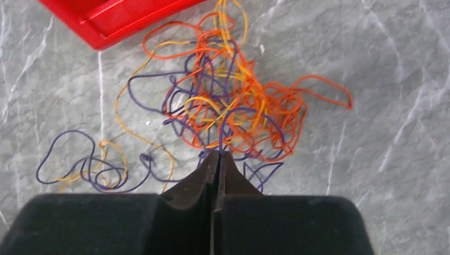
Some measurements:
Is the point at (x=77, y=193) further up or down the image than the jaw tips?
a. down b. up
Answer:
a. down
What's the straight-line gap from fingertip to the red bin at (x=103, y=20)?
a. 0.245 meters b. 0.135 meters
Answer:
b. 0.135 meters
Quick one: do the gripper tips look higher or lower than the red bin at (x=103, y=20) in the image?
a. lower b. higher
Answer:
a. lower
